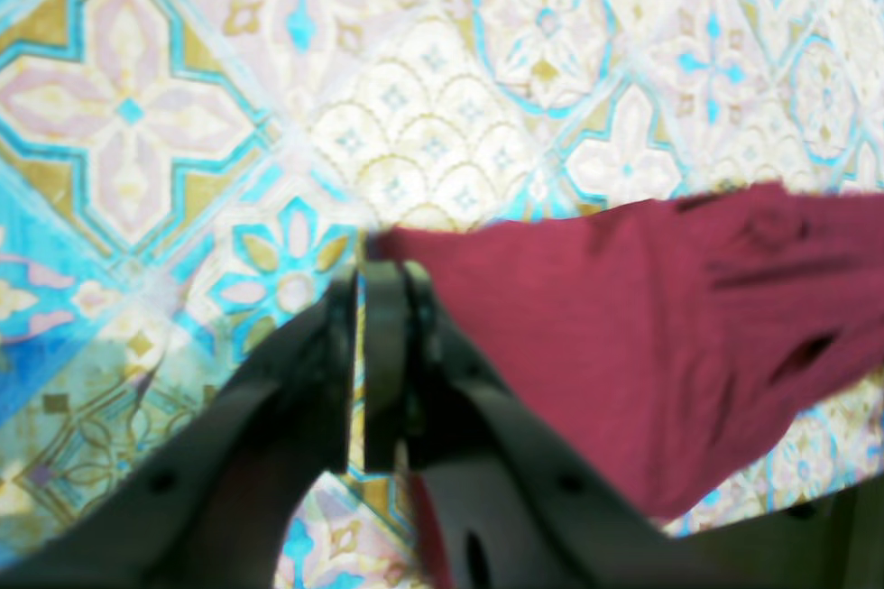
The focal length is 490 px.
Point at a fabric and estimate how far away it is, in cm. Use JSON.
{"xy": [715, 306], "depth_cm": 29.2}
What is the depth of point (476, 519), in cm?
7.8
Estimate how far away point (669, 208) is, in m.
0.28
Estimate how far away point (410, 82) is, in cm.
21.4
